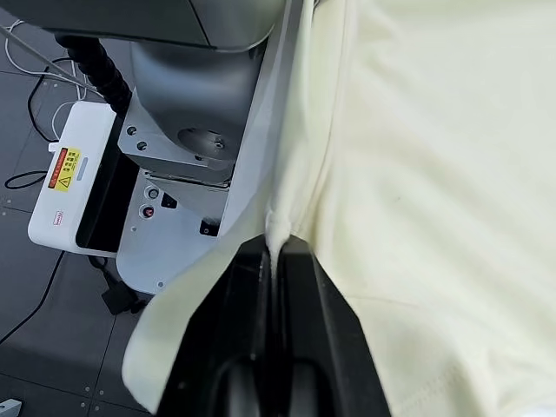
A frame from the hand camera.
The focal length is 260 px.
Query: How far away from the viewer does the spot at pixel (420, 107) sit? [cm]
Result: 14.7cm
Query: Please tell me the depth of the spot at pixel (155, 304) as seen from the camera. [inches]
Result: 4.0in
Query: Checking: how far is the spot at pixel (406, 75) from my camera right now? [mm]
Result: 153mm
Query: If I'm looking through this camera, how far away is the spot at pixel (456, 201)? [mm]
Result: 130mm
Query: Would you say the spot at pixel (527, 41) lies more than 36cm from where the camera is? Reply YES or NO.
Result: NO
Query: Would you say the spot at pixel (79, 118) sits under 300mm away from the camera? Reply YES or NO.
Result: NO
